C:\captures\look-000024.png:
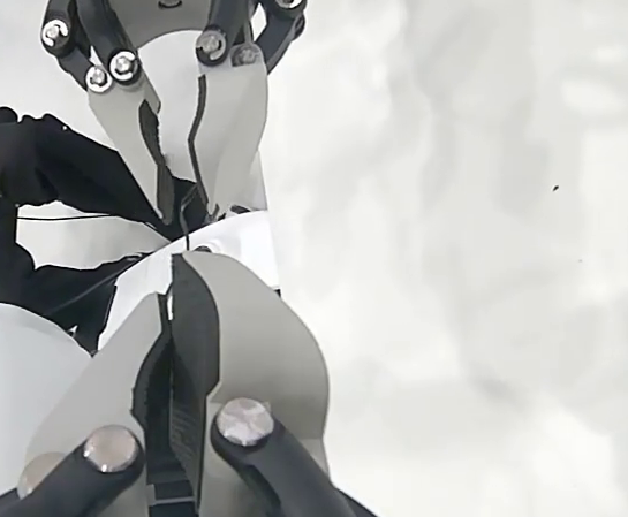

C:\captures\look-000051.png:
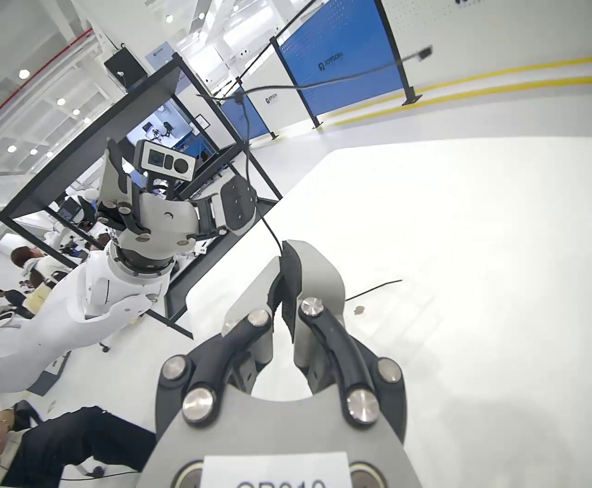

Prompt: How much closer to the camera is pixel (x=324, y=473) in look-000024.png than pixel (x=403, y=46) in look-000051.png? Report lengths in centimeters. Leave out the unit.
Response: 161.0

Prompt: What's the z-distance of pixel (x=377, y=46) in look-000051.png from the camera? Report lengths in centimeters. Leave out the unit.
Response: 181.0

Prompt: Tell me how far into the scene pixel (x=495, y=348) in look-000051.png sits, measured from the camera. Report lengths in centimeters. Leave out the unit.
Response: 18.1

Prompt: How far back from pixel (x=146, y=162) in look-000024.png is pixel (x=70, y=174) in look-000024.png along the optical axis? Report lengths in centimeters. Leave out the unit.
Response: 70.5

